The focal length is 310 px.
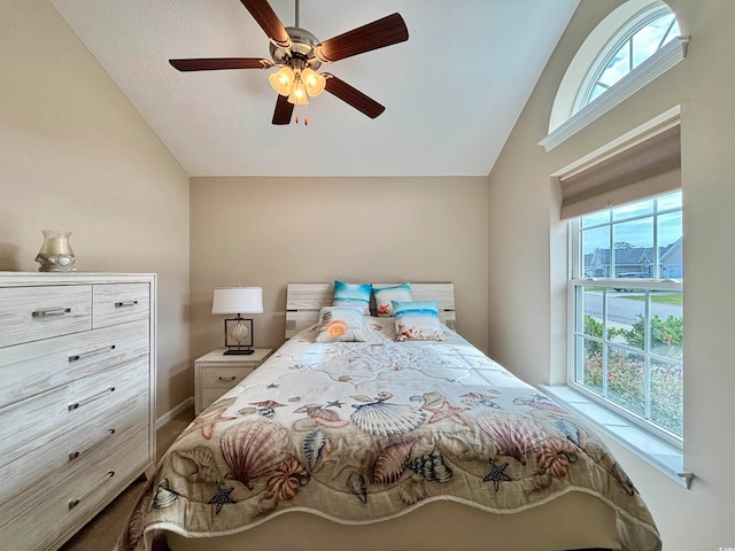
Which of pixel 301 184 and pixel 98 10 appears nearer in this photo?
pixel 98 10

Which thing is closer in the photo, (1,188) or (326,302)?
(1,188)

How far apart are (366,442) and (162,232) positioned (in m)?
2.63

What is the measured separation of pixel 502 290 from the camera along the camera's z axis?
289cm

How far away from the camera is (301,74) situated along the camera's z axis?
5.13 ft

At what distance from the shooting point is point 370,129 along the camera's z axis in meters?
2.62

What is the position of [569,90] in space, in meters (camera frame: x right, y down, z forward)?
(1.32, -1.21, 2.05)

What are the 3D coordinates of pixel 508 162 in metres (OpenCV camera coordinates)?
(1.24, -0.99, 2.75)

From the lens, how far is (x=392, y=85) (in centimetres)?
226

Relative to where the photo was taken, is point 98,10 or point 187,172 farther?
point 187,172

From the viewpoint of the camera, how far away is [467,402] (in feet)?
4.13

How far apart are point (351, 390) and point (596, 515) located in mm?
949

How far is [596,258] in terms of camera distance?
1.95m

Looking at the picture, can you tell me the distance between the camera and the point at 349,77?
7.20ft

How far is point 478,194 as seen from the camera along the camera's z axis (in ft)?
10.4

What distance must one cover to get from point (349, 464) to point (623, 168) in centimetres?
194

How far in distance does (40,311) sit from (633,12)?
3160 millimetres

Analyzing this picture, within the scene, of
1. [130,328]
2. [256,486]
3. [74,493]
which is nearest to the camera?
[256,486]

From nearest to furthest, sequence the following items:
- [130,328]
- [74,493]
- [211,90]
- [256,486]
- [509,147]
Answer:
[256,486], [74,493], [130,328], [211,90], [509,147]

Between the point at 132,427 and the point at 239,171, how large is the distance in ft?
7.52

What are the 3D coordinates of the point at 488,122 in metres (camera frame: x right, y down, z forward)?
(1.00, -1.26, 2.58)

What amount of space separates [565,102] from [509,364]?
2049 millimetres

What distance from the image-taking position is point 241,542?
1006mm
